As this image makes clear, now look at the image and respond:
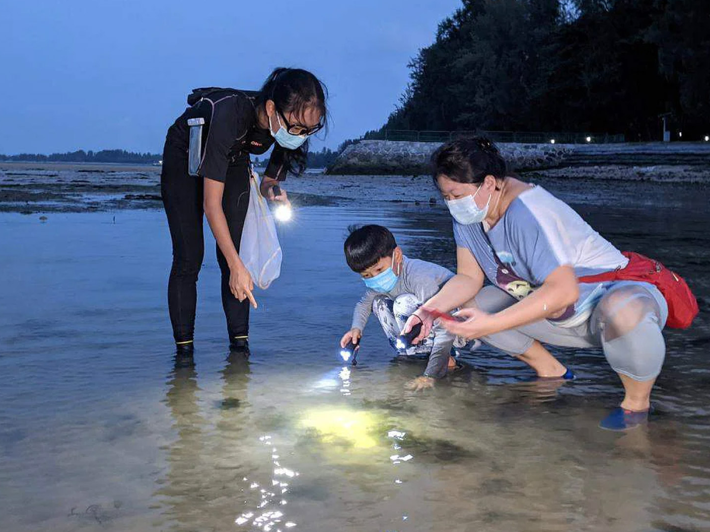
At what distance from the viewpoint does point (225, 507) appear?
89.4 inches

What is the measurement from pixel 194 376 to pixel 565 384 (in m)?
1.73

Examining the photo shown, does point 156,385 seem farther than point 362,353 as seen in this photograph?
No

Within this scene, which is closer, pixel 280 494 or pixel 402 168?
pixel 280 494

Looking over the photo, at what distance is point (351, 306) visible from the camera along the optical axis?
541 centimetres

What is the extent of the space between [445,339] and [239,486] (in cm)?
155

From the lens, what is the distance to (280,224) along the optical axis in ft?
38.1

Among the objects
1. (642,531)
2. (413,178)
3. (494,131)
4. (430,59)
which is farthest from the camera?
(430,59)

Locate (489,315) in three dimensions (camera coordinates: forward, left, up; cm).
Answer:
(302, -51, -19)

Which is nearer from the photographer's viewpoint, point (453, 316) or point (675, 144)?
point (453, 316)

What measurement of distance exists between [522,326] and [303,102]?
1.41 m

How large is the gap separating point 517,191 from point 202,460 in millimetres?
1600

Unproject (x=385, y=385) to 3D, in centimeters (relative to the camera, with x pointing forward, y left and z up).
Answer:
(366, -14, -55)

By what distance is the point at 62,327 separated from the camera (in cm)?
460

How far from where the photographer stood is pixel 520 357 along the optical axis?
3828 millimetres

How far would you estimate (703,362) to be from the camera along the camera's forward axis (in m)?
3.96

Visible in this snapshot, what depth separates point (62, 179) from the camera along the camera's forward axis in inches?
1194

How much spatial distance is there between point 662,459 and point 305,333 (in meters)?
2.39

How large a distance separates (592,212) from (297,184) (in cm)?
1423

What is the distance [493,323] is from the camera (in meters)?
3.02

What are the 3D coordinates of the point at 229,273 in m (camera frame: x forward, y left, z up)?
(4.36, 0.69, -0.04)

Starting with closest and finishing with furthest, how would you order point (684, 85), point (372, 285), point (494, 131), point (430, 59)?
point (372, 285) < point (684, 85) < point (494, 131) < point (430, 59)

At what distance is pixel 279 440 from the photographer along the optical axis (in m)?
2.86
